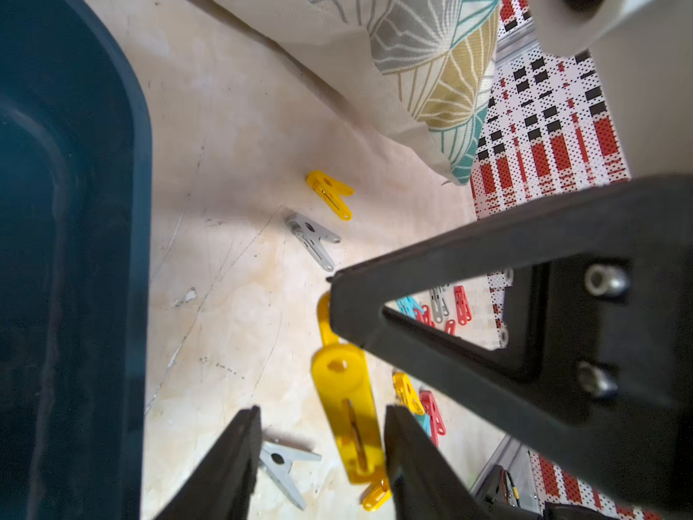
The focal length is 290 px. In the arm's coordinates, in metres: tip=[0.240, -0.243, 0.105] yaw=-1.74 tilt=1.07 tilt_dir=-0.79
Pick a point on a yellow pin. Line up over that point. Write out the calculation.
Yellow pin: pixel (343, 386)
Going straight down, the gripper lands at: (320, 422)
Gap right in the image ≈ -0.008 m (as if seen from straight overhead; perspective puts the point's pixel right of the landing spot)
Gap up in the image ≈ 0.011 m
Image right, in the arm's axes = (cos(yaw), sin(yaw)) = (cos(-1.74), sin(-1.74)) = (-0.168, -0.986)
Image up, in the arm's axes = (-sin(yaw), cos(yaw)) = (0.986, -0.168)
Move = gap right * image right + gap up * image up = -0.008 * (-0.168, -0.986) + 0.011 * (0.986, -0.168) = (0.012, 0.006) m
Goal = tip + move = (0.240, -0.243) + (0.012, 0.006) = (0.252, -0.237) m
Distance to move = sqrt(0.012^2 + 0.006^2) = 0.013 m
Lined up before moving (within 0.02 m)? 0.013 < 0.02, so yes
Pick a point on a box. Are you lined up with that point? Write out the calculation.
Box: pixel (141, 226)
Going straight down, the gripper lands at: (320, 422)
Gap right in the image ≈ -0.054 m
Gap up in the image ≈ 0.056 m
Image right, in the arm's axes = (cos(yaw), sin(yaw)) = (cos(-1.74), sin(-1.74)) = (-0.168, -0.986)
Image up, in the arm's axes = (-sin(yaw), cos(yaw)) = (0.986, -0.168)
Move = gap right * image right + gap up * image up = -0.054 * (-0.168, -0.986) + 0.056 * (0.986, -0.168) = (0.064, 0.044) m
Goal = tip + move = (0.240, -0.243) + (0.064, 0.044) = (0.304, -0.199) m
Distance to move = sqrt(0.064^2 + 0.044^2) = 0.078 m
Lined up (within 0.02 m)? 0.078 >= 0.02, so no
